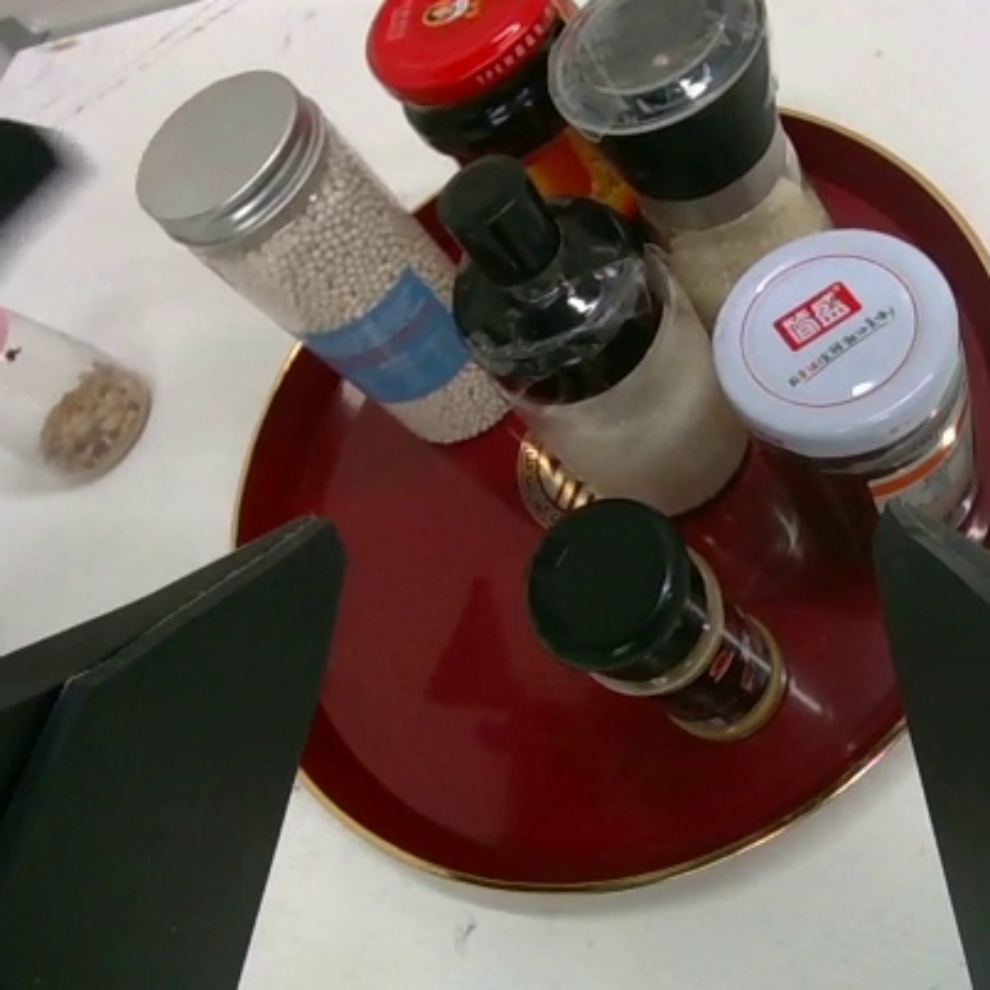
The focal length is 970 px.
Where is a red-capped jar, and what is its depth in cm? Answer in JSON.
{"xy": [467, 18], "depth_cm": 29.0}
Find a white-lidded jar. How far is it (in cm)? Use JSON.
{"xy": [836, 340], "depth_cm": 24.0}
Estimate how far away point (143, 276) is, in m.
0.530
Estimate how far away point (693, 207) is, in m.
0.286
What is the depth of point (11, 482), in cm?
49.0
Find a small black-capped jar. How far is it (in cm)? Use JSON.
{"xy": [610, 585], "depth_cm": 21.9}
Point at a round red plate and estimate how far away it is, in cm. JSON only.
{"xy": [401, 696], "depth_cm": 34.8}
